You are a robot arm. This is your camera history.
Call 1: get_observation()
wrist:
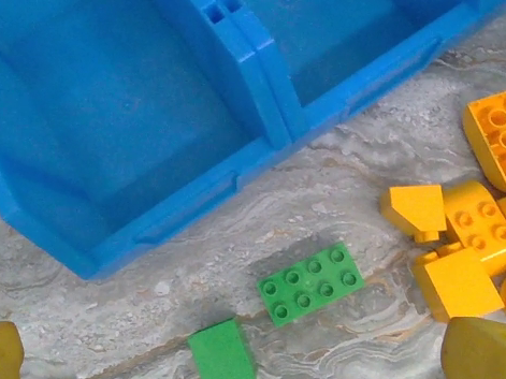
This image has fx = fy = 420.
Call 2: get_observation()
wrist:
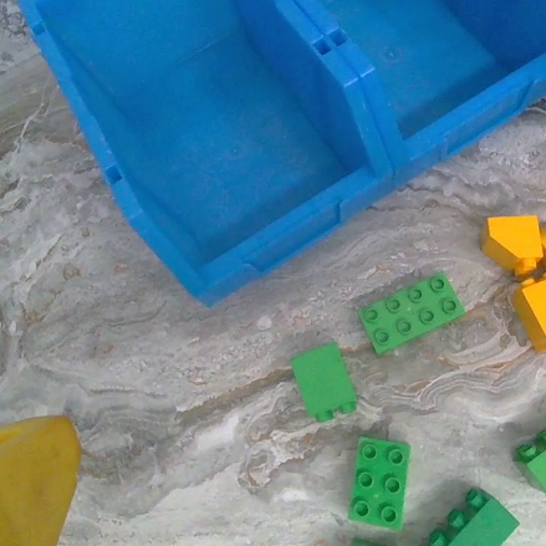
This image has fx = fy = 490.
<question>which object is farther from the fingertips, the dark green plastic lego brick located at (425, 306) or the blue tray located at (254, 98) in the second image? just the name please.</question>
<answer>blue tray</answer>
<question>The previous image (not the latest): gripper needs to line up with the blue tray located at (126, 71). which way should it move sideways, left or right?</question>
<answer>left</answer>
